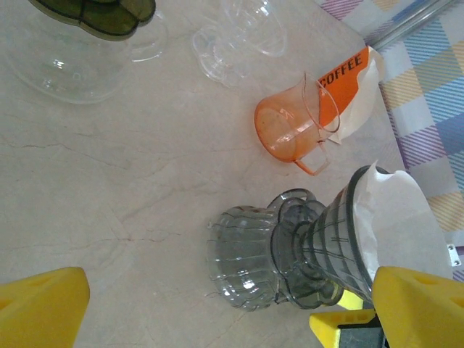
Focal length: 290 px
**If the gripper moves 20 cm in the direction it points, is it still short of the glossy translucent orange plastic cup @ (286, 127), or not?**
yes

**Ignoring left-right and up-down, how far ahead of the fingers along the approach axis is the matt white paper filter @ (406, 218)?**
9.0 cm

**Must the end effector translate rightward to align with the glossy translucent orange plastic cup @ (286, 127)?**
yes

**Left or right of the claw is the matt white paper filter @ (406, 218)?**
right

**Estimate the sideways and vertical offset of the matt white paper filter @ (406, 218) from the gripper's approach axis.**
12.0 cm right, 3.8 cm down

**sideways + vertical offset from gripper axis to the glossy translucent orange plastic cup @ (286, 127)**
8.1 cm right, 4.1 cm down

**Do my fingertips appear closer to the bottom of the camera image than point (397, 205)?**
yes

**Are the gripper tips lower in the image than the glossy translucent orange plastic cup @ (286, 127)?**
yes

